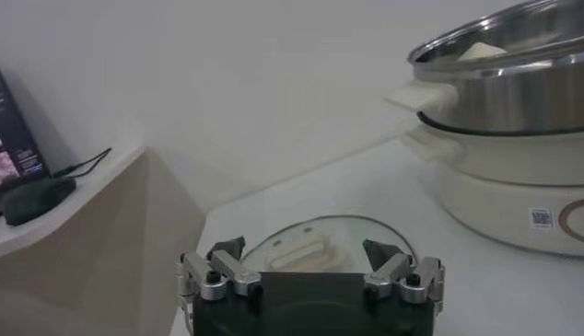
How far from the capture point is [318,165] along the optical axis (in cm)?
70.9

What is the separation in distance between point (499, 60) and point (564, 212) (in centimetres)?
15.6

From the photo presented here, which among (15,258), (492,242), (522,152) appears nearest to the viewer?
(522,152)

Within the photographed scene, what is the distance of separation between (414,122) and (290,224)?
378mm

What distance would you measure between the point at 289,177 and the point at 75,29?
0.517 metres

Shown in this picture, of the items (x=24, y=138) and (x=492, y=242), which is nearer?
(x=492, y=242)

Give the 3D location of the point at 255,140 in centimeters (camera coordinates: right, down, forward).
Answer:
(-8.1, -6.1, 67.9)

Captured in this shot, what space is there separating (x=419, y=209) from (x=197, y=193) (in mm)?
491

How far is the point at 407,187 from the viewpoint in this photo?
51.3 centimetres

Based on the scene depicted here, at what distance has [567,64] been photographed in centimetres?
22.0

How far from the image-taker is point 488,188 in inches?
12.61

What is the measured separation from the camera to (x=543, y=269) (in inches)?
11.93

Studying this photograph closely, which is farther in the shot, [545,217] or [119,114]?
[119,114]

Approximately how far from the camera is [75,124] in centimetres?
63.9

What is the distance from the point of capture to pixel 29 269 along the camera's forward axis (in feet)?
2.452

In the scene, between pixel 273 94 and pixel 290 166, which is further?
pixel 290 166

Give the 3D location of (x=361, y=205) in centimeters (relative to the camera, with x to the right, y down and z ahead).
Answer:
(11.9, 6.4, 51.7)

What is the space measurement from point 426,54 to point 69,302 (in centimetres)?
99.6

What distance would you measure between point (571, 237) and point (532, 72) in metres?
0.167

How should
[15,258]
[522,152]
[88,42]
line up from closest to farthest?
[522,152] → [88,42] → [15,258]

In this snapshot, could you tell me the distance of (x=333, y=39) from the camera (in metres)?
0.612

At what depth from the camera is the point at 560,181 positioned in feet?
0.871

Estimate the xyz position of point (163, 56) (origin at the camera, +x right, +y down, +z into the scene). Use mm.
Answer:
(-256, -222, 603)
